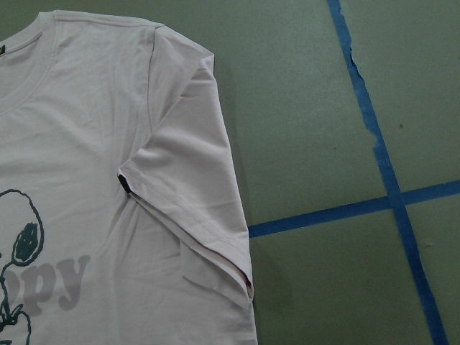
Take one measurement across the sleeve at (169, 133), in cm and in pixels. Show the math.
Actual size ~ 23.0 cm
Opposite edges: (153, 51), (199, 284)
Size in the image = sqrt((199 - 153)**2 + (284 - 51)**2) = 237 px
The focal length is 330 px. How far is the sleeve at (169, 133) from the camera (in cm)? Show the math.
Depth = focal length * actual size / size in the image = 330 * 23.0 / 237 = 32.0 cm
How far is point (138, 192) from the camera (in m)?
0.30
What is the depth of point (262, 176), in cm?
28.7
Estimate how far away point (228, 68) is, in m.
0.32
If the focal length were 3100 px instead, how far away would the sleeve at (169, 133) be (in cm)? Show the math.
Depth = focal length * actual size / size in the image = 3100 * 23.0 / 237 = 300.8 cm
